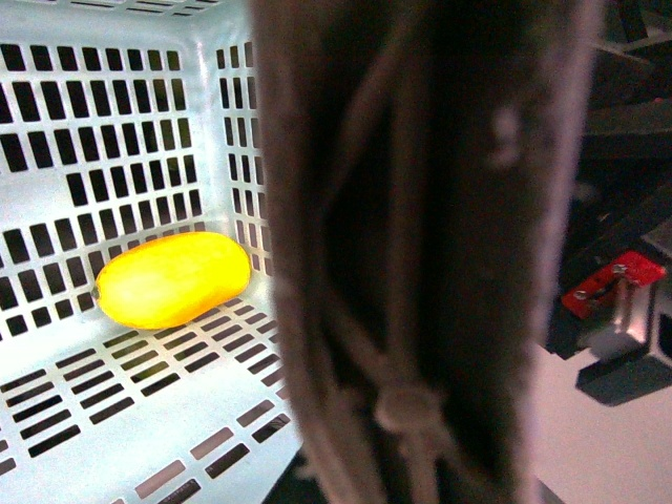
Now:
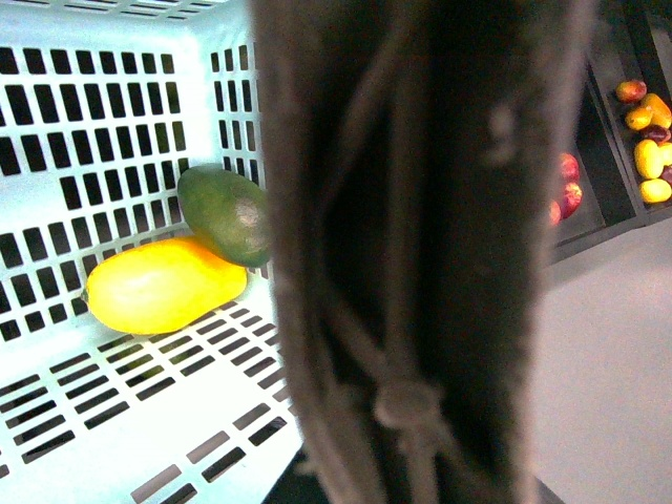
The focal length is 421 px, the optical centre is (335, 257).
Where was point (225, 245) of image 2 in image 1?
moved
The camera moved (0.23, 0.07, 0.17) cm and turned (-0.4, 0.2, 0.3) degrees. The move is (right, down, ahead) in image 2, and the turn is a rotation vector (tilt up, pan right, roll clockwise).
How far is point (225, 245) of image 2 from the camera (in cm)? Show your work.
Match in image 1: it moved, so can't triangulate
Depth by eye: about 26.6 cm
